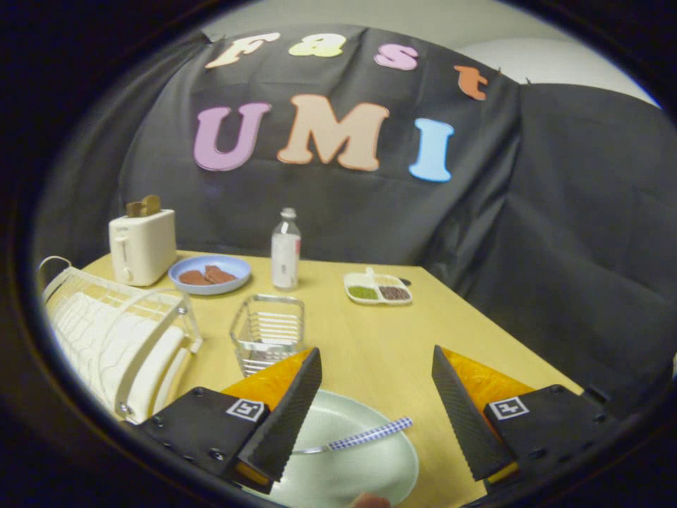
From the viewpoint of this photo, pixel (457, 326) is 16.2 inches away.
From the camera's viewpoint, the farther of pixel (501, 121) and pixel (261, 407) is pixel (501, 121).
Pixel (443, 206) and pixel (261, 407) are 35.8 inches apart.
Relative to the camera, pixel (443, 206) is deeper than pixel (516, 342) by 18.9 inches.
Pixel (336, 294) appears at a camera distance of 21.2 inches.
